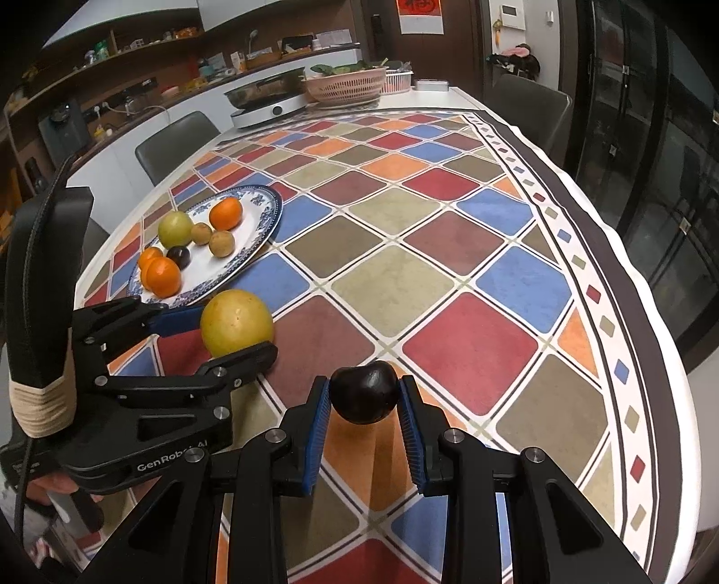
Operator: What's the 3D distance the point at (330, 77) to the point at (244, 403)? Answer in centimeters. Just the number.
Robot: 71.5
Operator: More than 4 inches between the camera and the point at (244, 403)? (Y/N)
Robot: Y.
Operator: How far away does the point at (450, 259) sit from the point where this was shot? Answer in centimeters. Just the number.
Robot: 21.2
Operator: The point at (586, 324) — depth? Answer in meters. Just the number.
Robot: 0.158
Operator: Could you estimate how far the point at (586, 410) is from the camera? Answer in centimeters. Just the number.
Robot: 12.4
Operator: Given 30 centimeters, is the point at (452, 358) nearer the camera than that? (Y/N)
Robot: Y.
